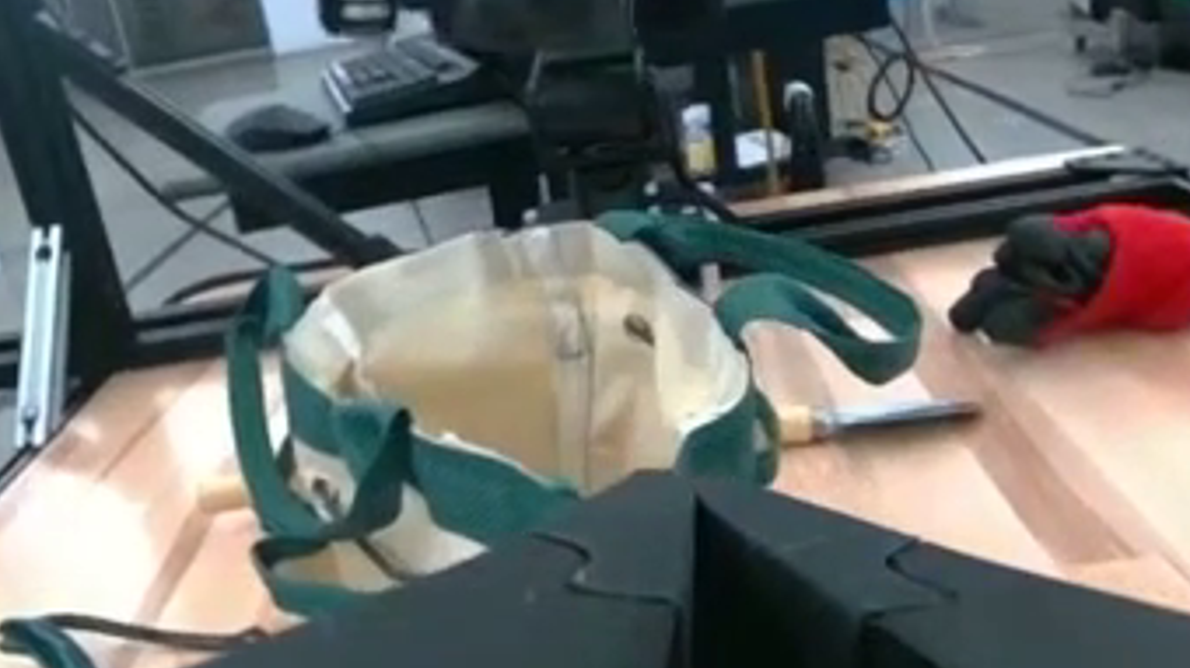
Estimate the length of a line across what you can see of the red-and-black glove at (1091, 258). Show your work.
Real span ≈ 6.1 cm
Endpoints: (1086, 212), (1099, 330)
Span in the image = √((1099 − 1086)² + (330 − 212)²) = 119 px
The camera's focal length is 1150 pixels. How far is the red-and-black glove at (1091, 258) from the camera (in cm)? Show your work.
Depth = focal length × real span / span in the image = 1150 × 6.1 / 119 = 58.9 cm
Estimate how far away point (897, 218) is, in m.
0.79
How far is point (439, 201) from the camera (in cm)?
112.2
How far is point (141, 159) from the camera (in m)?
0.85
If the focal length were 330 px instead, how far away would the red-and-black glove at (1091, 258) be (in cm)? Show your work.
Depth = focal length × real span / span in the image = 330 × 6.1 / 119 = 16.9 cm
